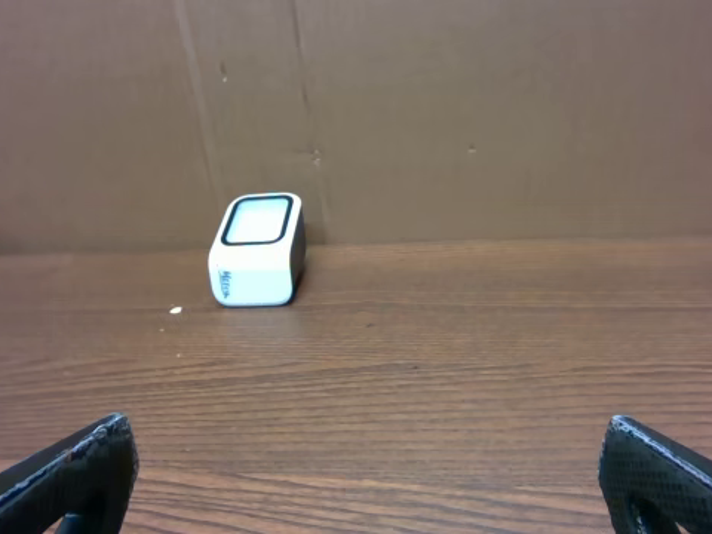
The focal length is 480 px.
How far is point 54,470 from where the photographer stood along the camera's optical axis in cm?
7.2

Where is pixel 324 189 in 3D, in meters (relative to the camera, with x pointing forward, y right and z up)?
(0.632, -0.041, 0.102)

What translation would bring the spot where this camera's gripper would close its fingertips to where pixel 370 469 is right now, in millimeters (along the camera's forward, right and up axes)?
(219, 8, -98)

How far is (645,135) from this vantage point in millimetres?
537

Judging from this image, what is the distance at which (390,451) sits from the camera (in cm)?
32.6

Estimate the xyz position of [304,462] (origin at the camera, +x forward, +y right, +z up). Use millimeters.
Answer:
(327, -34, -132)

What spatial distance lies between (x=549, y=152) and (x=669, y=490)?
0.55 m

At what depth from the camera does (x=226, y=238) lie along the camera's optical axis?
529 millimetres

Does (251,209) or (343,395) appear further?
(251,209)

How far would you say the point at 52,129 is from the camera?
66.1 cm

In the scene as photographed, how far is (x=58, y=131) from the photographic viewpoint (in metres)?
0.66

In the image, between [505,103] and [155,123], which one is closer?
[505,103]

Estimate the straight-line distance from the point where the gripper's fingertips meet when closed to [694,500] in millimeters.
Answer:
54

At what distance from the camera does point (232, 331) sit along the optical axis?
485 millimetres

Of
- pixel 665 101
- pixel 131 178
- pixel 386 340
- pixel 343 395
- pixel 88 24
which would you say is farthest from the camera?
pixel 131 178

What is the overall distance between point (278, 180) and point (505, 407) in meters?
0.42

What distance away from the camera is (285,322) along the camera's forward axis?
0.49 metres

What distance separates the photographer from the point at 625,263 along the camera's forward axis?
0.53m

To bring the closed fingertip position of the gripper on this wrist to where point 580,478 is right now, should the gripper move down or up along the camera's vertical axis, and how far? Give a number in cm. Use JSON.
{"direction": "down", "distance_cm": 9.5}

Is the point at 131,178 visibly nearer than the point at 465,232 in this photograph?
No

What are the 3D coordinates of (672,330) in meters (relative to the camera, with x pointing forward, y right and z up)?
(0.411, 0.276, -0.055)

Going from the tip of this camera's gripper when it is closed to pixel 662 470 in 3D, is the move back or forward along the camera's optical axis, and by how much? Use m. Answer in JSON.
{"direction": "back", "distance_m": 0.020}

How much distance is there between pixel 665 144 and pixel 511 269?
0.23m

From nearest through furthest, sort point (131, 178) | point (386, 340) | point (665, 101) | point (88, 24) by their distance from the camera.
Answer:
point (386, 340) → point (665, 101) → point (88, 24) → point (131, 178)

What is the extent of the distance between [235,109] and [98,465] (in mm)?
583

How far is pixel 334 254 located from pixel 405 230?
9.9 cm

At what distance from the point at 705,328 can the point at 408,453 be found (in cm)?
29.0
